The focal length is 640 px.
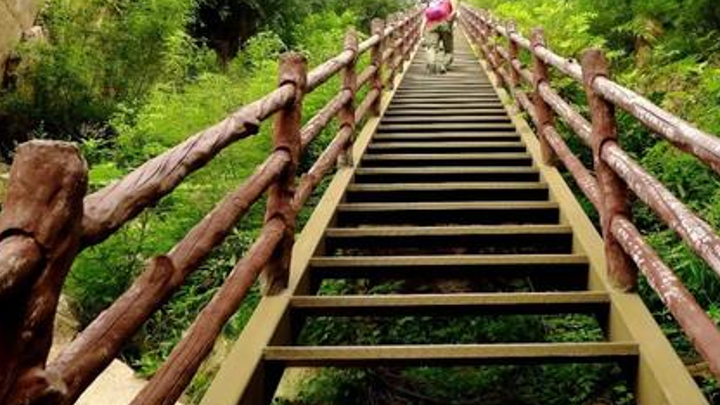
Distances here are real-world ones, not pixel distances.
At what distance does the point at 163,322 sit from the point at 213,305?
2.22 m

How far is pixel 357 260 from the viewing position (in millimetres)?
3309

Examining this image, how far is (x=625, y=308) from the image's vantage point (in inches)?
101

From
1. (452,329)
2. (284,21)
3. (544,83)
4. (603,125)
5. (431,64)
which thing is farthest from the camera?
(284,21)

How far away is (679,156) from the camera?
4.26 metres

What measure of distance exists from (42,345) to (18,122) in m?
8.49

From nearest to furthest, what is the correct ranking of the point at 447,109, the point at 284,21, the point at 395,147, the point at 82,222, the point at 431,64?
the point at 82,222, the point at 395,147, the point at 447,109, the point at 431,64, the point at 284,21

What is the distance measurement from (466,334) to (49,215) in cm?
279

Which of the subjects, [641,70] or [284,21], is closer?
[641,70]

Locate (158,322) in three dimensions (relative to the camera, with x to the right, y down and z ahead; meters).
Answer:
(-1.26, 0.76, 4.25)

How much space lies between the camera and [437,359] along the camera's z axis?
7.99 feet

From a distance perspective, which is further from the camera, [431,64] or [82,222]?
[431,64]

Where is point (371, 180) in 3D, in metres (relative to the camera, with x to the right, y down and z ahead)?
(0.10, -0.17, 5.09)

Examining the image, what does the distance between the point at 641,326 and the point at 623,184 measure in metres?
0.61

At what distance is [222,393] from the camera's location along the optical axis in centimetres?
224

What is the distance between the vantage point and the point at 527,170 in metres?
4.67

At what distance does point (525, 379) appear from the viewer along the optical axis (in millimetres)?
3256

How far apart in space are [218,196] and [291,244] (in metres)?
1.92

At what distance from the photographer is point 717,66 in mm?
6799

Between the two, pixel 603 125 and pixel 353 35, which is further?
pixel 353 35

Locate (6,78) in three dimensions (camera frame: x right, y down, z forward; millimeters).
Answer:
(-4618, -1641, 8955)

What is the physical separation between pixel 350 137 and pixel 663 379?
3.21 metres

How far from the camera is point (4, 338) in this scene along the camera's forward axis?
1.18 metres
